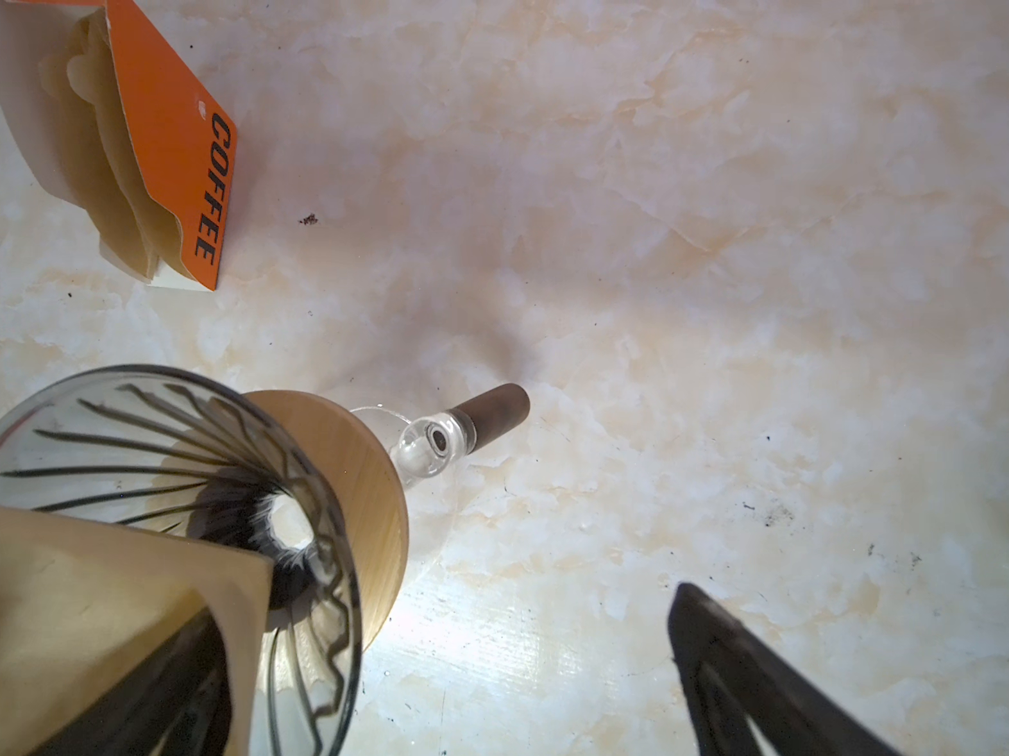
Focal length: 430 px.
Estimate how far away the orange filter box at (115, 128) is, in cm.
22.2
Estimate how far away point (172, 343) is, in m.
0.295
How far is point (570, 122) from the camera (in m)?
0.275
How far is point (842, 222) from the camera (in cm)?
25.4
